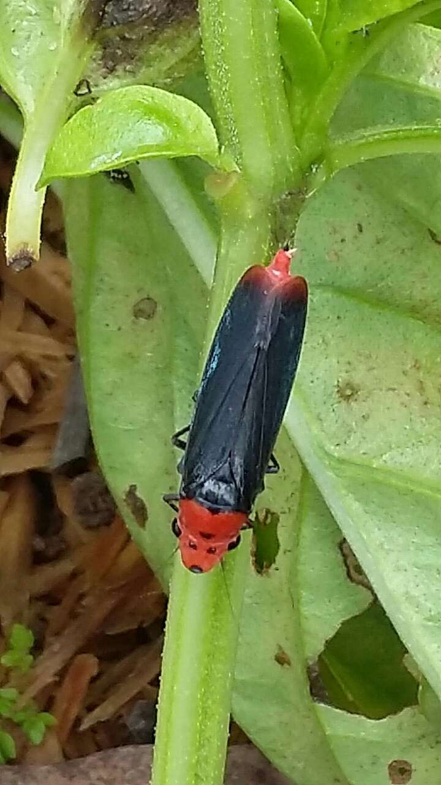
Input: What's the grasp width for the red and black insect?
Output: 0.4 cm
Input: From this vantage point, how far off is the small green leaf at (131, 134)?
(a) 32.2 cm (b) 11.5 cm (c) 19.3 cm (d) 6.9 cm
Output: d
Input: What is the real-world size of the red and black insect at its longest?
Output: 1.5 cm
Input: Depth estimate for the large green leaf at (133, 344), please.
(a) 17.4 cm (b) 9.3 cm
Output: b
